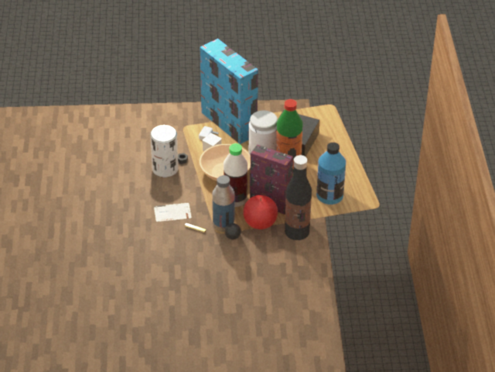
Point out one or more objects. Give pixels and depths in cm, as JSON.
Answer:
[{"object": "can", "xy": [164, 151], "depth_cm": 326.6}]

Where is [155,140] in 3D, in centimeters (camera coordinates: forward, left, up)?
(325.2, 22.7, 11.1)

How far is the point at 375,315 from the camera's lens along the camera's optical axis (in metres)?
3.814

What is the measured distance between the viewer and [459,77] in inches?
126.68

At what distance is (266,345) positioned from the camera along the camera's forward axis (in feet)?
9.608

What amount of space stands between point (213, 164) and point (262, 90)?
1.254 metres

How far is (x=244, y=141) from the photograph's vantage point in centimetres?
342.7

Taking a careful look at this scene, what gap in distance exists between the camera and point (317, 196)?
3.273 metres

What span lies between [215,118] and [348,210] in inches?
18.25

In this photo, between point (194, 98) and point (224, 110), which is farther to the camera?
point (194, 98)

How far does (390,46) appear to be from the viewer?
4762 mm

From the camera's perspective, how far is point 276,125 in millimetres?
3302

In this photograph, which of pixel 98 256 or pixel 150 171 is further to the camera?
pixel 150 171

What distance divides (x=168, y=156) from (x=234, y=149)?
0.675 ft

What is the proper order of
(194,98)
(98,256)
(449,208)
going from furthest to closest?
(194,98), (449,208), (98,256)

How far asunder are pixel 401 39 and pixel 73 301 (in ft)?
7.091

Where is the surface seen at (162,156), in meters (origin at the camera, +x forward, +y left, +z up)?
(3.278, 0.212, 0.072)

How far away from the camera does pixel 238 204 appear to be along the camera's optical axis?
3248 millimetres
